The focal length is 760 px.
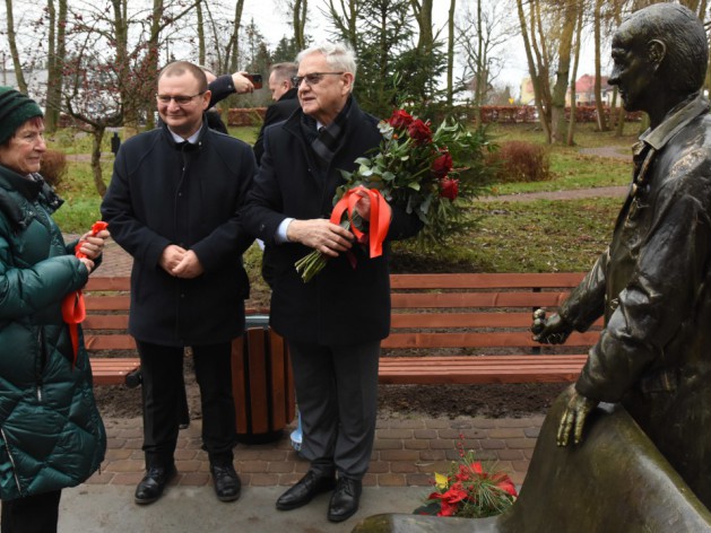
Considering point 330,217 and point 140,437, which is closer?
point 330,217

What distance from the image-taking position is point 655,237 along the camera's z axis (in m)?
1.79

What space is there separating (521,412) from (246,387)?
77.8 inches

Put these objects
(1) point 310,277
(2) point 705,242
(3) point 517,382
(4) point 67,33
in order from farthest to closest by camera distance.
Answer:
(4) point 67,33, (3) point 517,382, (1) point 310,277, (2) point 705,242

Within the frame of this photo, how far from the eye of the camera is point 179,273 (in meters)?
3.74

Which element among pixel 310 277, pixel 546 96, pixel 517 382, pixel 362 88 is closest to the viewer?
pixel 310 277

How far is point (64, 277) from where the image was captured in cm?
290

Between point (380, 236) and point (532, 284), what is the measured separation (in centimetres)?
249

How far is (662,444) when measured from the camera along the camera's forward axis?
1.89 m

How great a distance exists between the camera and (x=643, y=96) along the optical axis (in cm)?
193

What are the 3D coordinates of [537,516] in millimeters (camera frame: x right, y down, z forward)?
(517, 712, 2171)

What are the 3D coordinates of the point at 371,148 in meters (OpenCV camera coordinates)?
(0.08, -0.57, 3.66)

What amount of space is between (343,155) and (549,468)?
2.00 m

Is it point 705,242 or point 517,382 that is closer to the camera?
point 705,242

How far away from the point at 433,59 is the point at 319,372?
4.99m

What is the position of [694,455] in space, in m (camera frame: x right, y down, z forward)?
(0.83, 0.47, 1.88)

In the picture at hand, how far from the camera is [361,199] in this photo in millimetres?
3342

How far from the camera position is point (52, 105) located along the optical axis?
11.4 meters

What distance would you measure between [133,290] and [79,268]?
1.02 m

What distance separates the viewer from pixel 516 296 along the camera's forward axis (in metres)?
5.44

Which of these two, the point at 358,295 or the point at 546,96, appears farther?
the point at 546,96

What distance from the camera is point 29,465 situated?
2.87m

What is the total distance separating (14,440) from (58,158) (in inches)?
617
